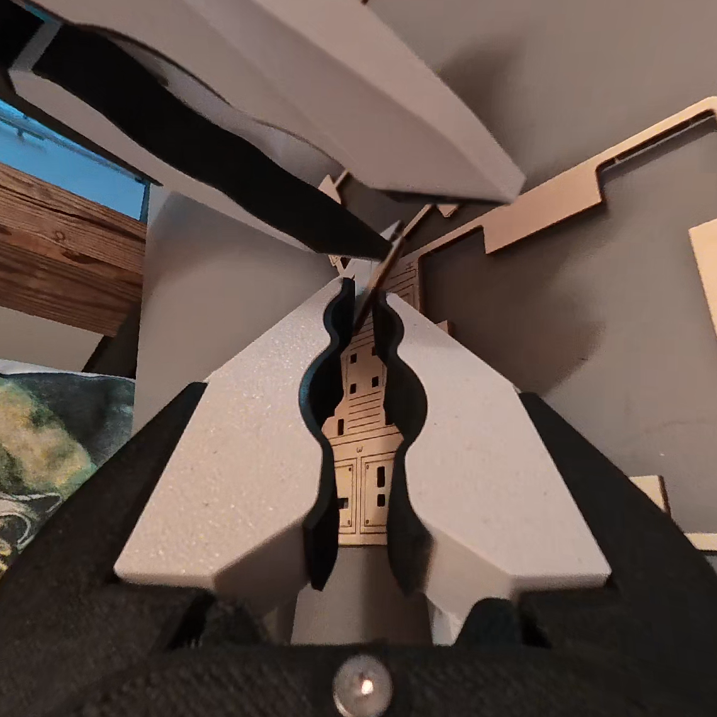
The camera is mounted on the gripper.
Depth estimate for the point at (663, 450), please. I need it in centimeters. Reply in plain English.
The point at (663, 450) has a depth from the camera of 10 cm.

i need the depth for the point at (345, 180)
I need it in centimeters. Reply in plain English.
The camera sees the point at (345, 180) at a depth of 22 cm.

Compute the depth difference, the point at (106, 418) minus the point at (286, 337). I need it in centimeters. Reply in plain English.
The point at (106, 418) is farther from the camera than the point at (286, 337) by 26 cm.

